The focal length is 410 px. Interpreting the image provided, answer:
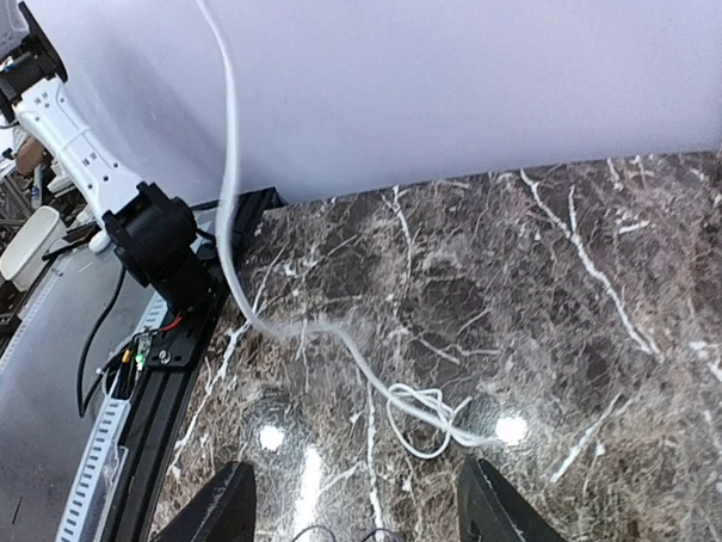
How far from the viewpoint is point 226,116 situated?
52.3 cm

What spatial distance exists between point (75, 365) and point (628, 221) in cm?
69.3

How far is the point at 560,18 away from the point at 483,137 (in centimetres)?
18.8

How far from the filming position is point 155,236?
36.2 cm

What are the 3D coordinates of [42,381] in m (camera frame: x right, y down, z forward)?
(-0.453, 0.156, 0.445)

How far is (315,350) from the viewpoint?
1.207 ft

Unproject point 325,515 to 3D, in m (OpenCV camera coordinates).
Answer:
(-0.025, 0.176, 0.258)

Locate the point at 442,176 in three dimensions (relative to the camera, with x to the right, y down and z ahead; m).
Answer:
(0.113, -0.132, 0.552)

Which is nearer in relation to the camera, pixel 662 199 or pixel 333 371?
pixel 333 371

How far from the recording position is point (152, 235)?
0.360 m

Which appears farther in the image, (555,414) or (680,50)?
(680,50)

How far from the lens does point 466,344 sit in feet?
1.079

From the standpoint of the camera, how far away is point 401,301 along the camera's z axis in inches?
15.02

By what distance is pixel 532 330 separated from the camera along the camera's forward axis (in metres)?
0.318

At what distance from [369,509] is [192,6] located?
56.0 centimetres

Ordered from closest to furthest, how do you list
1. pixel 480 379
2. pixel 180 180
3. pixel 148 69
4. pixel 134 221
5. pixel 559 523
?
1. pixel 559 523
2. pixel 480 379
3. pixel 134 221
4. pixel 148 69
5. pixel 180 180

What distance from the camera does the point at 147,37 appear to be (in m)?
0.435

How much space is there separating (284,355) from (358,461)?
131mm

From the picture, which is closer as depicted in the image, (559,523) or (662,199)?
(559,523)

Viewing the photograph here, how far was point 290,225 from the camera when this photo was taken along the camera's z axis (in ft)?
1.709

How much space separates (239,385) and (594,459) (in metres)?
0.308

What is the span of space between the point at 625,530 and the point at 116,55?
29.53 inches

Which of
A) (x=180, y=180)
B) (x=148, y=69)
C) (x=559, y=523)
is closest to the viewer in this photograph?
(x=559, y=523)
